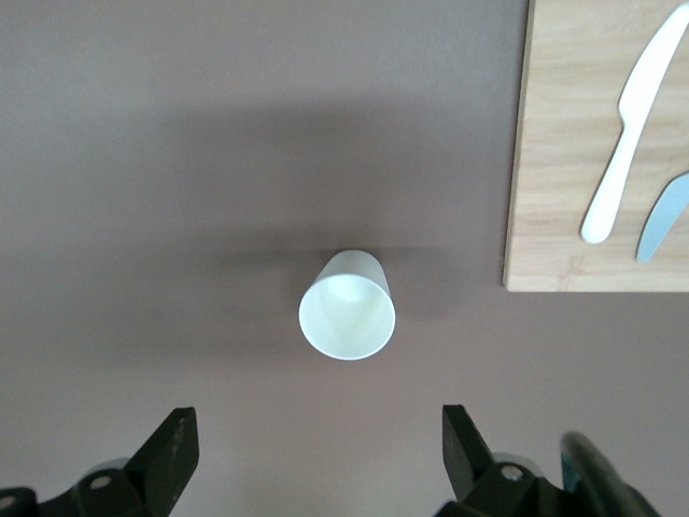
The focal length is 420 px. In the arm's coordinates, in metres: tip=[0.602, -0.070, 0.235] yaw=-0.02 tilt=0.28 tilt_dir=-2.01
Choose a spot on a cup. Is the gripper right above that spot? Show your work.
Cup: at (346, 309)
Where the gripper would land: (362, 231)
Offset right in the image ≈ -0.014 m
Offset up in the image ≈ -0.071 m
Image right, in the arm's axes = (cos(yaw), sin(yaw)) = (cos(-0.02), sin(-0.02)) = (1.000, -0.020)
Image up, in the arm's axes = (-sin(yaw), cos(yaw)) = (0.020, 1.000)
Move = offset right × image right + offset up × image up = -0.014 × (1.000, -0.020) + (-0.071) × (0.020, 1.000) = (-0.015, -0.071) m
Goal = tip + move = (0.602, -0.070) + (-0.015, -0.071) = (0.587, -0.141) m
Distance to move = √((-0.015)² + (-0.071)²) = 0.073 m
Lined up (within 0.02 m)? 0.073 ≥ 0.02, so no
